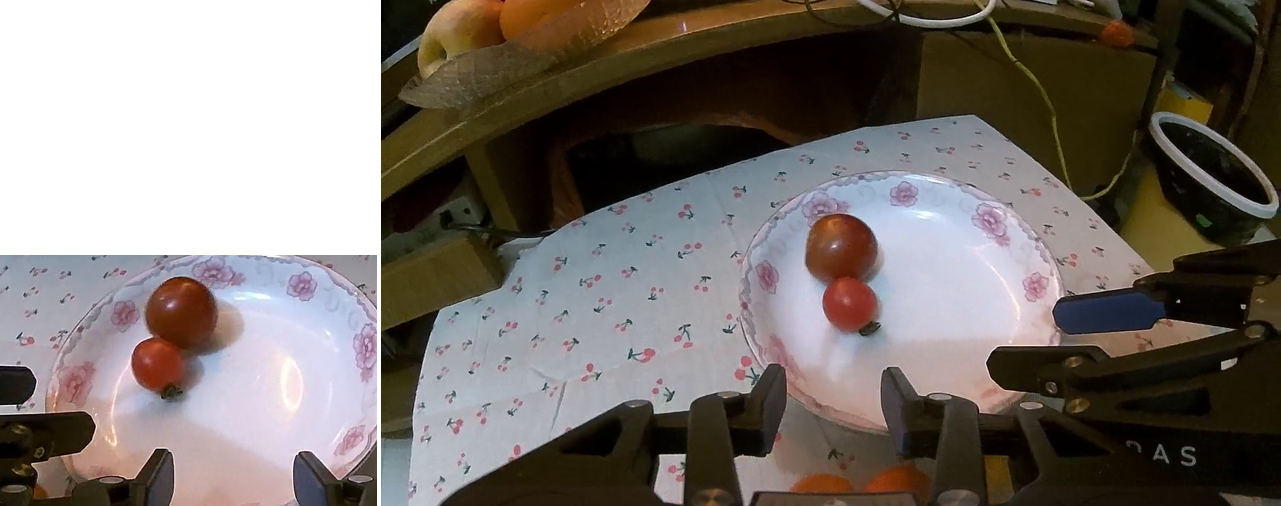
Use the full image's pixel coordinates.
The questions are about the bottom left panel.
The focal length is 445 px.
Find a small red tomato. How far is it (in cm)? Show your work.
Position in the image: (158, 364)
Edges: (131, 355), (184, 377)
Size in pixels = sqrt((184 - 131)**2 + (377 - 355)**2) = 57 px
Actual size ~ 3.1 cm
Distance from the camera = focal length * actual size / size in pixels = 445 * 3.1 / 57 = 24.2 cm
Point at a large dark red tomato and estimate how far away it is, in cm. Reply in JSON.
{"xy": [181, 310], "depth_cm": 23.6}
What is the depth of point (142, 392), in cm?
24.6
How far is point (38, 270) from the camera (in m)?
0.35
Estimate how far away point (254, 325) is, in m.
0.27
